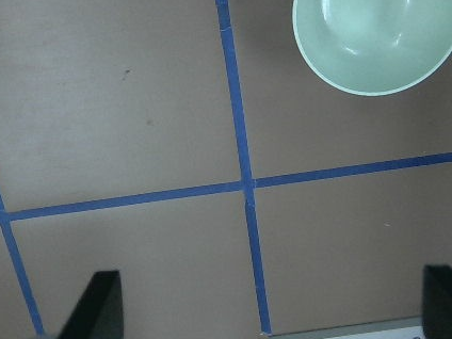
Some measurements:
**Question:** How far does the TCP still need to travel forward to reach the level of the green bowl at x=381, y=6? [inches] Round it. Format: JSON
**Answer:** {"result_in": 11}

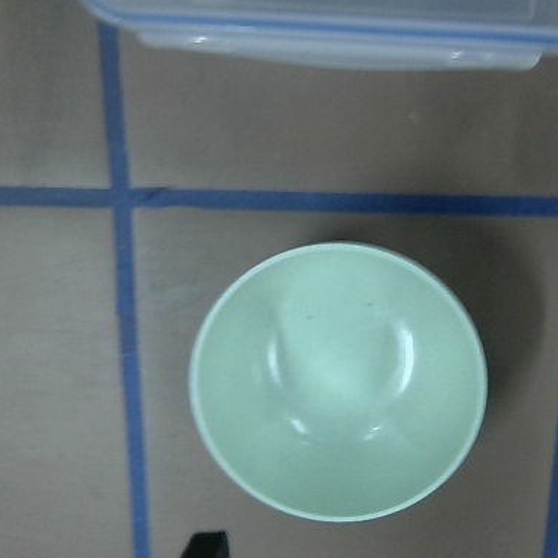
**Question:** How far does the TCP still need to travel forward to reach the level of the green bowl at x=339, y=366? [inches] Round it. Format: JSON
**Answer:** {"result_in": 8}

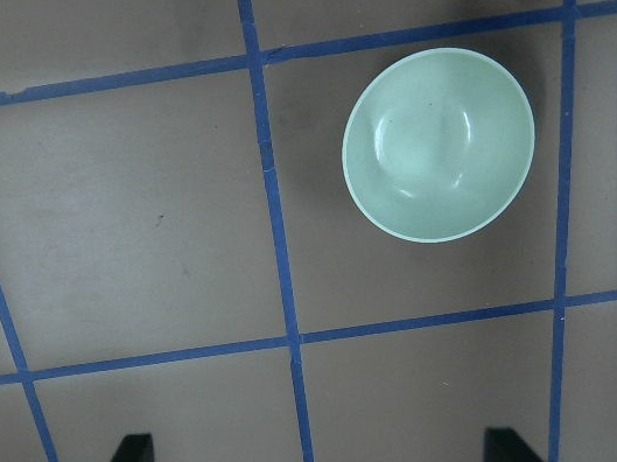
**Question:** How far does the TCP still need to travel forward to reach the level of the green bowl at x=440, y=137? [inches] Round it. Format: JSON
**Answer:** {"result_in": 11}

